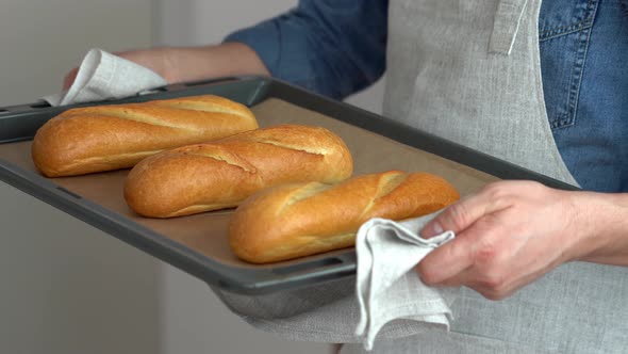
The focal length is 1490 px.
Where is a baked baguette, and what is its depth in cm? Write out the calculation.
Position in the image: (329, 213)
Endpoints: (229, 237), (450, 186)
Size in the image = √((450 - 229)² + (237 - 186)²) = 227 px
Physical size ≈ 22.2 cm
Depth = focal length × physical size / size in the image = 1490 × 22.2 / 227 = 145.7 cm
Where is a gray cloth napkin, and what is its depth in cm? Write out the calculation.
Position in the image: (359, 295)
Endpoints: (250, 323), (459, 289)
Size in the image = √((459 - 250)² + (323 - 289)²) = 212 px
Physical size ≈ 19.7 cm
Depth = focal length × physical size / size in the image = 1490 × 19.7 / 212 = 138.5 cm
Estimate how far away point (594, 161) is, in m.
1.660
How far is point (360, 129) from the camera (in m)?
1.726
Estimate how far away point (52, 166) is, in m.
1.547
